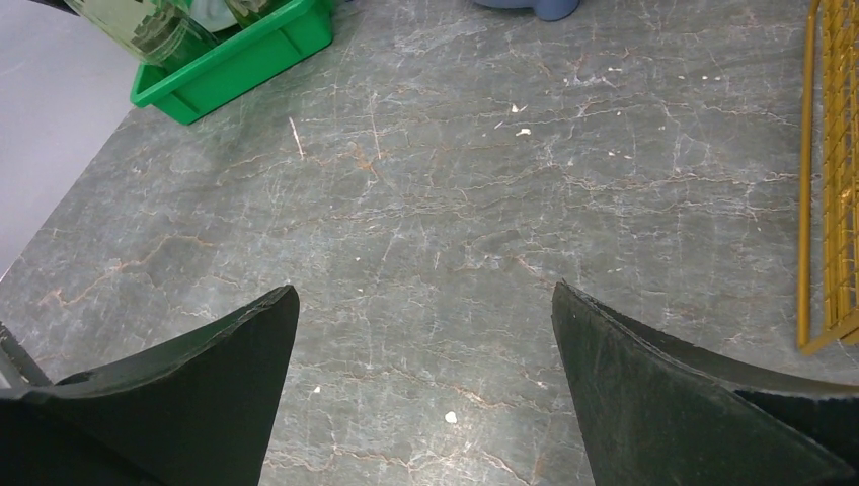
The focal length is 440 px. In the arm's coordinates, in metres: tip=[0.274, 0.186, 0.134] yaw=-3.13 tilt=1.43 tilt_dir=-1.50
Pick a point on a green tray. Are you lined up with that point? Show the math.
Green tray: at (291, 34)
Going straight down, the gripper lands at: (510, 375)
Error right in the image ≈ -0.186 m
Error up in the image ≈ 0.360 m
Image right, in the arm's axes = (cos(yaw), sin(yaw)) = (cos(-3.13), sin(-3.13)) = (-1.000, -0.012)
Image up, in the arm's axes = (-sin(yaw), cos(yaw)) = (0.012, -1.000)
Move = error right · image right + error up · image up = -0.186 · (-1.000, -0.012) + 0.360 · (0.012, -1.000) = (0.190, -0.358) m
Target = tip + move = (0.274, 0.186) + (0.190, -0.358) = (0.464, -0.172) m
Length of the move = √(0.190² + (-0.358)²) = 0.405 m
Lined up (within 0.02 m)? 0.405 ≥ 0.02, so no
